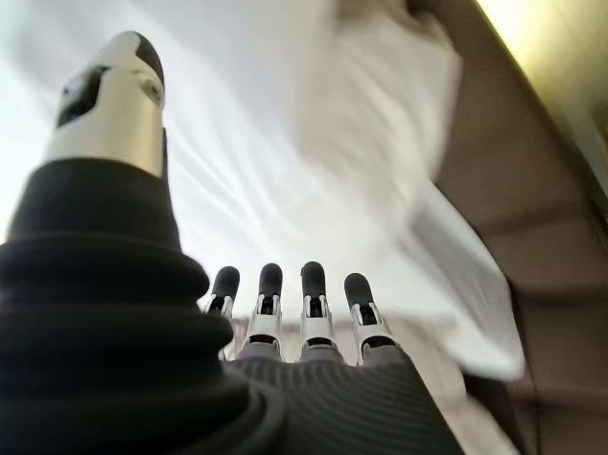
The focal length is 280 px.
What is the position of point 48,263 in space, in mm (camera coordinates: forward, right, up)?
(41, -40, -6)

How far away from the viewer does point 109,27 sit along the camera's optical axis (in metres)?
0.259

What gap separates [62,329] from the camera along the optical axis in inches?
1.50

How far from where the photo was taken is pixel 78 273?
0.043 m

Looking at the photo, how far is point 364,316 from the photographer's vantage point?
0.349 feet

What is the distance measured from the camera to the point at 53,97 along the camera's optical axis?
31.7 centimetres

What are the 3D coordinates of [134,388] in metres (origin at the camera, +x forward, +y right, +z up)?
(0.043, -0.027, -0.026)

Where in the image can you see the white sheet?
[285, 141]

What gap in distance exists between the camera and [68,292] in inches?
1.69

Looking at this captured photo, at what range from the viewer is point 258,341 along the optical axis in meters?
0.099

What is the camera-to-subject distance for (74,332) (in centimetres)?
3.9
